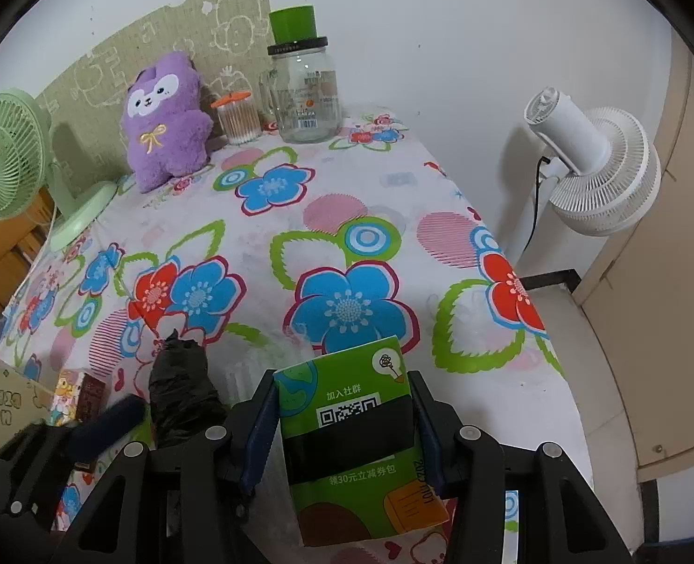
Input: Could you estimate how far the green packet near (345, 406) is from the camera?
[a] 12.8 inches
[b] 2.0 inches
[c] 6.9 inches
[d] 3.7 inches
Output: d
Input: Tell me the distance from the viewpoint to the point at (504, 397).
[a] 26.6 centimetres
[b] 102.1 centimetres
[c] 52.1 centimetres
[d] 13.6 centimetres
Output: d
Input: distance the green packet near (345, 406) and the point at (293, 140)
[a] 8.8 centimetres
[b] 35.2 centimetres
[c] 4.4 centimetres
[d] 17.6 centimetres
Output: b
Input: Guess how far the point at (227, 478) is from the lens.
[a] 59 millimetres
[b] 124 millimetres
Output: a
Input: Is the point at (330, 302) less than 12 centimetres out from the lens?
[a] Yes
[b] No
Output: b
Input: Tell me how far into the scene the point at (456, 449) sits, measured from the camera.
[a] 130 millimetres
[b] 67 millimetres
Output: b
